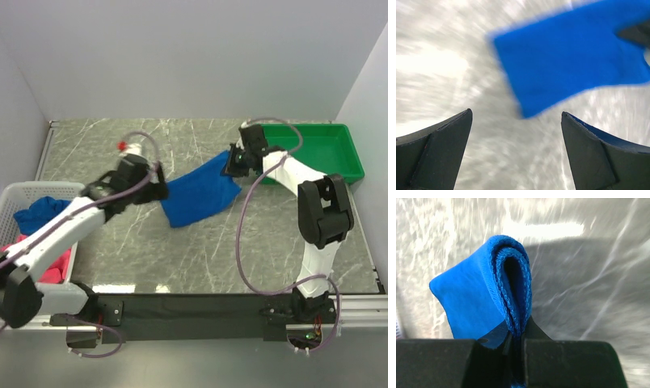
- Would a 40 centimeters advance of the TCP along its approach vector fall short of the towel seen at [570, 51]?
(1) No
(2) Yes
- 1
- Before grasping the towel seen at [570, 51], should you move the gripper right?
(1) Yes
(2) No
- 1
